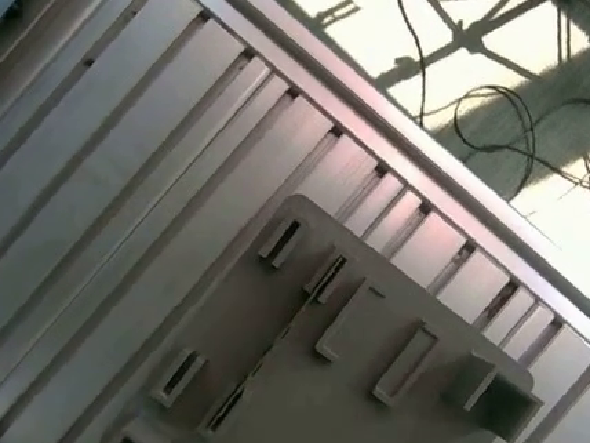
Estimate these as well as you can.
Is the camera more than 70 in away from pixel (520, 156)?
No.
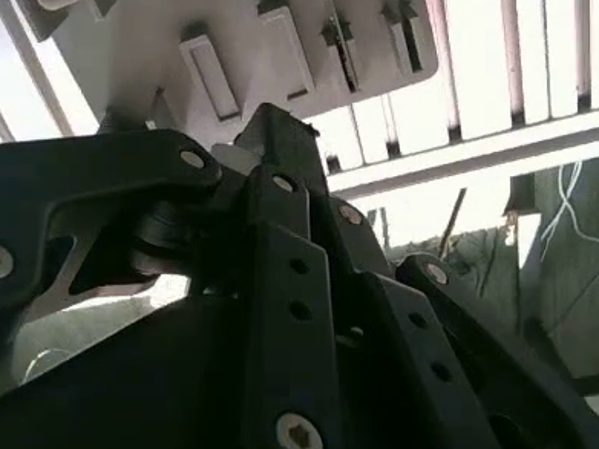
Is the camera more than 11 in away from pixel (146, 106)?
Yes.
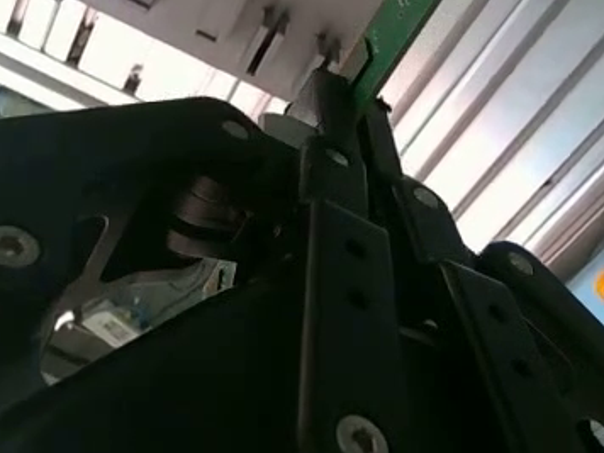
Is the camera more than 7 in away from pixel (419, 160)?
Yes.
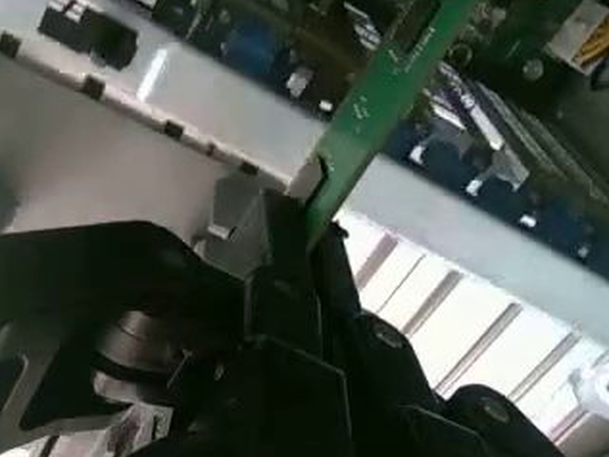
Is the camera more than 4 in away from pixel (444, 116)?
Yes.
